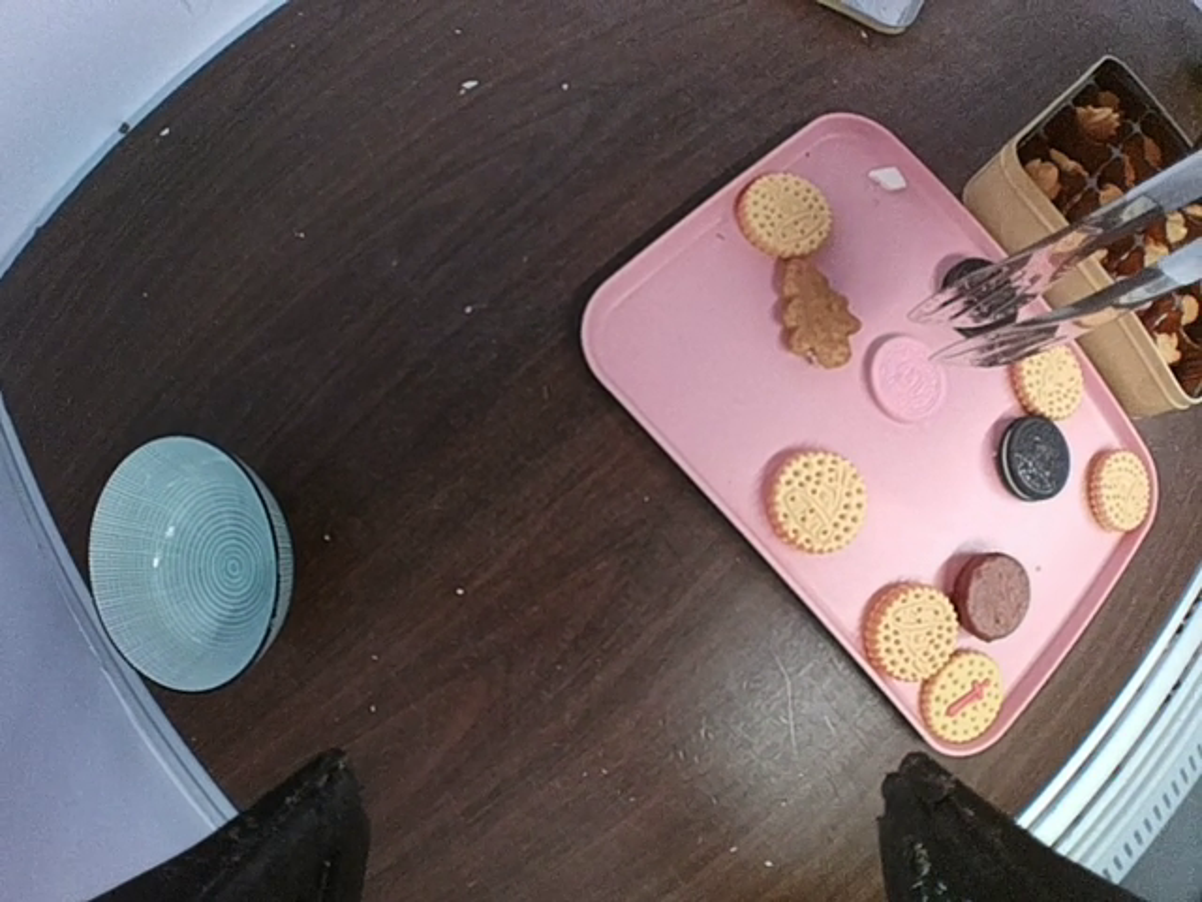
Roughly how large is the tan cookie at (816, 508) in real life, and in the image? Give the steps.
Actual size ≈ 4.6 cm
Edge pixels: (816, 451), (816, 553)
Size in pixels = 553 − 451 = 102 px
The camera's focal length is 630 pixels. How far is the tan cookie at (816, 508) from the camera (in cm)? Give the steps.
Distance from the camera = focal length × actual size ÷ size in pixels = 630 × 4.6 ÷ 102 = 28.4 cm
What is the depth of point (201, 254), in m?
0.296
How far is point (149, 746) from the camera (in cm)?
29.4
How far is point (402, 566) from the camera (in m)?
0.284
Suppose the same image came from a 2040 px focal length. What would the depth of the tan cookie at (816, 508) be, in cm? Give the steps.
Distance from the camera = focal length × actual size ÷ size in pixels = 2040 × 4.6 ÷ 102 = 92.0 cm
